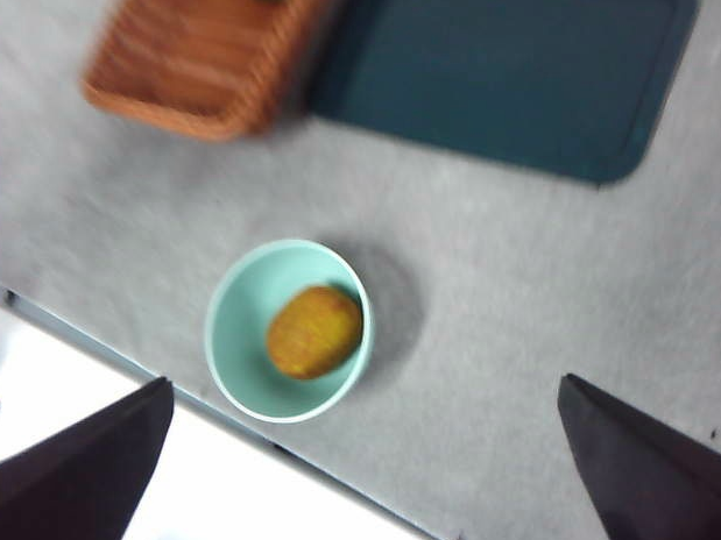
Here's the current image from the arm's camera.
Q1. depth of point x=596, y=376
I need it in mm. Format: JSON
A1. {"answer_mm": 325}

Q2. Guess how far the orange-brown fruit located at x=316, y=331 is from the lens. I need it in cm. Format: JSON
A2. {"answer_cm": 34.9}

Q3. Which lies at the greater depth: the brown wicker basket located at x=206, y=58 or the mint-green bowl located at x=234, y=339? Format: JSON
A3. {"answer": "brown wicker basket"}

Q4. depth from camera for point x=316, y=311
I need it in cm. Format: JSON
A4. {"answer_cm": 35.3}

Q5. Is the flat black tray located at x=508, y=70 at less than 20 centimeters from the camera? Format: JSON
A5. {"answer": false}

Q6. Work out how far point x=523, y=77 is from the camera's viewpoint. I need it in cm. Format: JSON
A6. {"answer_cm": 38.2}

